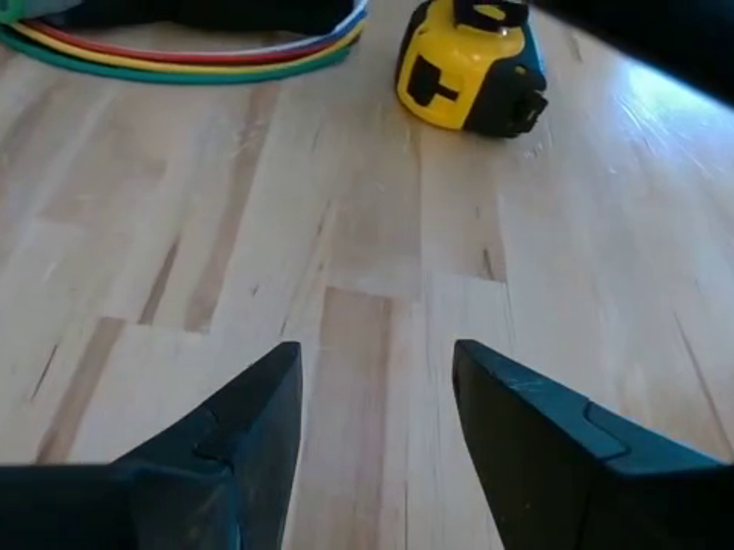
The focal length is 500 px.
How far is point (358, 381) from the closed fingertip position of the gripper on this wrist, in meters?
0.091

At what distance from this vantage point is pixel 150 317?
0.192 meters

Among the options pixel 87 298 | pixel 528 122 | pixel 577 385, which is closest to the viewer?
pixel 87 298

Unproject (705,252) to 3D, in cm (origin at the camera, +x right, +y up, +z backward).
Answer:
(19.0, 1.2, -28.9)

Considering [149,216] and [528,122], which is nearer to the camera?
[149,216]

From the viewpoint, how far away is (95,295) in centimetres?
19.2

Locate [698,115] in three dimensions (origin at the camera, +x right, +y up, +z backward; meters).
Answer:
(0.245, 0.119, -0.382)

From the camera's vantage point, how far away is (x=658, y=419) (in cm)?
21.7

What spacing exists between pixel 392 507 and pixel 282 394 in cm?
11.2

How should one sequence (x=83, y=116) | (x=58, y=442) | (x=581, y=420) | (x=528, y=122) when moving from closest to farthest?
(x=581, y=420)
(x=58, y=442)
(x=83, y=116)
(x=528, y=122)

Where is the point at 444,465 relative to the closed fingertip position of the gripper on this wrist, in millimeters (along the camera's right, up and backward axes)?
(25, -51, -75)

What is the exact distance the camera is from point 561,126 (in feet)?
1.104

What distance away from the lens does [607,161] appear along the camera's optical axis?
323 millimetres

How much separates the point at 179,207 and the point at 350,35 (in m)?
0.184

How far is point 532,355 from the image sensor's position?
0.223m

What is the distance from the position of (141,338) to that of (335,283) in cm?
8.4

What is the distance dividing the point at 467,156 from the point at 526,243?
0.067 m

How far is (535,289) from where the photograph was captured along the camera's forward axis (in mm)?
246

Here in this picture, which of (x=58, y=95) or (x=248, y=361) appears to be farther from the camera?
(x=58, y=95)

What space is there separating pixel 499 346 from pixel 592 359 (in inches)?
1.74

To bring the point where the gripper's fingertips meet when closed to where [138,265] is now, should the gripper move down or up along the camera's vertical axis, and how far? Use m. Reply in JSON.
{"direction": "up", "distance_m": 0.023}

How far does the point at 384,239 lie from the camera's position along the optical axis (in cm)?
24.3

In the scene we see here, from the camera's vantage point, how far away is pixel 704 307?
263 millimetres

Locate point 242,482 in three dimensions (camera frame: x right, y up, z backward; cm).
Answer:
(-1.6, -2.6, -6.2)

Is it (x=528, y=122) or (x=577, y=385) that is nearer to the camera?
(x=577, y=385)

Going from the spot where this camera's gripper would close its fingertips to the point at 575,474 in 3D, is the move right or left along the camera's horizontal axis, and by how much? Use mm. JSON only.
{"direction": "right", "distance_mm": 23}

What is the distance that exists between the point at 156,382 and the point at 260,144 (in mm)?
141
